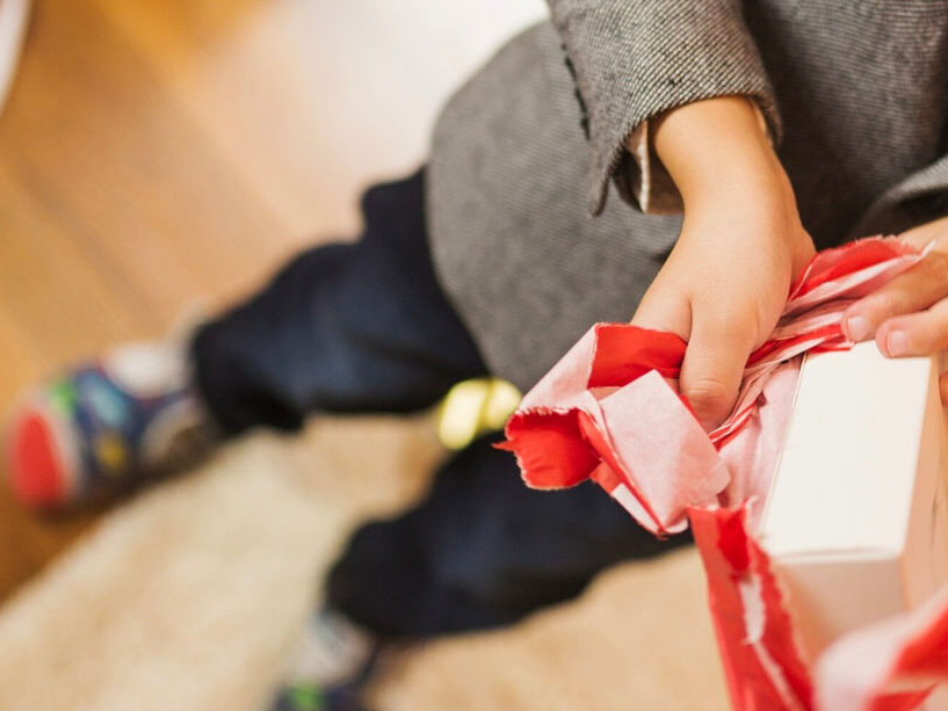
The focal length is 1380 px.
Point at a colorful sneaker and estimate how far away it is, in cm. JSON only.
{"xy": [107, 427], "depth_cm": 91.6}
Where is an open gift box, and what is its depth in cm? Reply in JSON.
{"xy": [866, 500], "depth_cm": 38.0}
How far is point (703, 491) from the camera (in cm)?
41.1
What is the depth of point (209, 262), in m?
1.024
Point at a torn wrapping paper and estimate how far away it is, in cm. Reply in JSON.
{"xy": [692, 465], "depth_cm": 41.0}
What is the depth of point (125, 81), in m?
1.074
